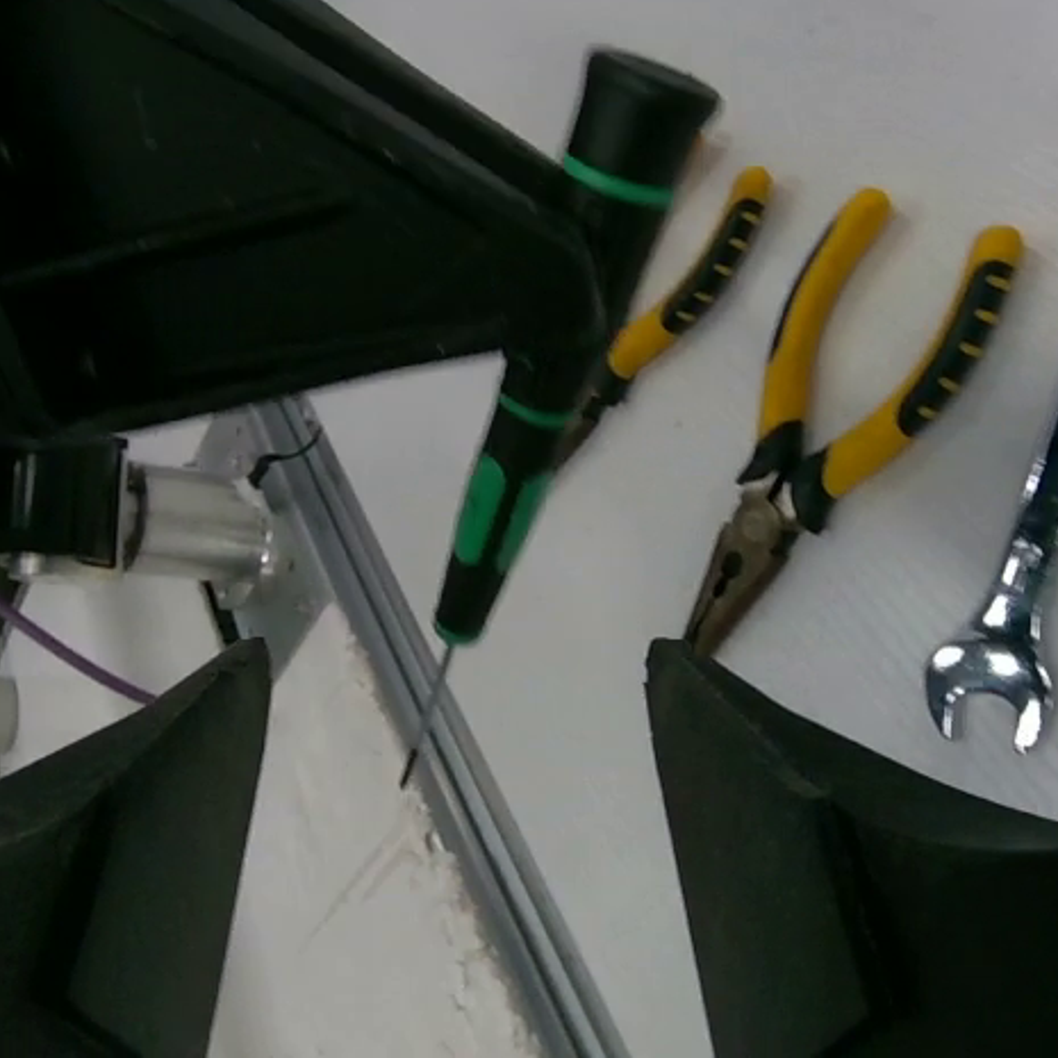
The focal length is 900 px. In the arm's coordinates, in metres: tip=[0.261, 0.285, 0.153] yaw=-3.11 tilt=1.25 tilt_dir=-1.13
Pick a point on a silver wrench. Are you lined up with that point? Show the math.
Silver wrench: at (993, 658)
Where the gripper would land if it went straight down: (902, 674)
Gap right in the picture ~ 0.025 m
Gap up in the picture ~ 0.003 m
Picture right, in the arm's axes = (cos(yaw), sin(yaw)) = (cos(-3.11), sin(-3.11)) = (-1.000, -0.032)
Picture up, in the arm's axes = (-sin(yaw), cos(yaw)) = (0.032, -1.000)
Move = gap right * picture right + gap up * picture up = 0.025 * (-1.000, -0.032) + 0.003 * (0.032, -1.000) = (-0.025, -0.004) m
Goal = tip + move = (0.261, 0.285) + (-0.025, -0.004) = (0.236, 0.281) m
Length of the move = sqrt((-0.025)**2 + (-0.004)**2) = 0.025 m
Lined up (within 0.02 m)? 0.025 >= 0.02, so no
